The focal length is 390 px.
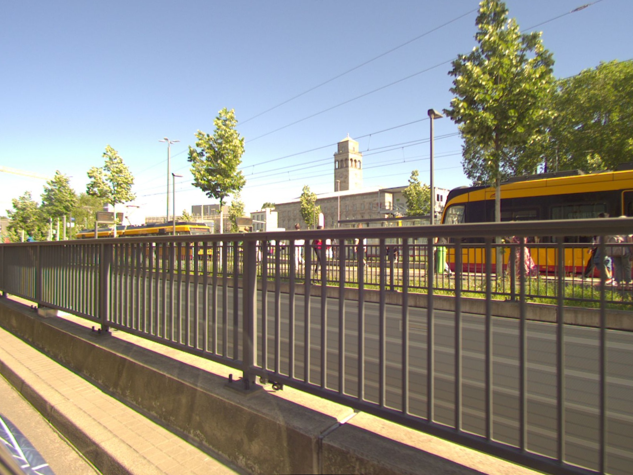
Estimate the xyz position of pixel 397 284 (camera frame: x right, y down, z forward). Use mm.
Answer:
(1776, 995, 8672)

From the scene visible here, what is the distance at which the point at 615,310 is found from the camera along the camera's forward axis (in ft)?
19.2

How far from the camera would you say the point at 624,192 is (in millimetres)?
10810

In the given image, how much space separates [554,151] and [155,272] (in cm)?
3897

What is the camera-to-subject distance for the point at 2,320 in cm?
643

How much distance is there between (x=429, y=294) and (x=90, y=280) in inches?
240

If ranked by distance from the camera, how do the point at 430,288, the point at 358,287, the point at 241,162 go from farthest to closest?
1. the point at 241,162
2. the point at 358,287
3. the point at 430,288

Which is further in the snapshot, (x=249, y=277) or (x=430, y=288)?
(x=249, y=277)

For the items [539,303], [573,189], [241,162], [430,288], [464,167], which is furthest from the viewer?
[464,167]

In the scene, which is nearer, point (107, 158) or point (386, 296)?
point (386, 296)

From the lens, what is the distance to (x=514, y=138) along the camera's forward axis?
8.38 m

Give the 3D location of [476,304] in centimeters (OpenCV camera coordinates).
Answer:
(290, 118, 712)

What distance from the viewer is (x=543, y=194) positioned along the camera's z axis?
39.7ft

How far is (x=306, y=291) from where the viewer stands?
9.93 meters

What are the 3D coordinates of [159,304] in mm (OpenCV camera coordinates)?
(-5899, 2443, 14934)

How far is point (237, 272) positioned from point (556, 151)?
3407 cm

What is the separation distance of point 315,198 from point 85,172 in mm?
17168

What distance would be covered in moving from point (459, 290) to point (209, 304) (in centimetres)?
826

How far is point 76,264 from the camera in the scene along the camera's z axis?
4716 millimetres

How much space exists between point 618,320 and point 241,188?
39.7ft

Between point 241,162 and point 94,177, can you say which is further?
point 94,177

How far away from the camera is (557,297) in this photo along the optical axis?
7.27 meters

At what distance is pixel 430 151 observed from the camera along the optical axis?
10.7 metres
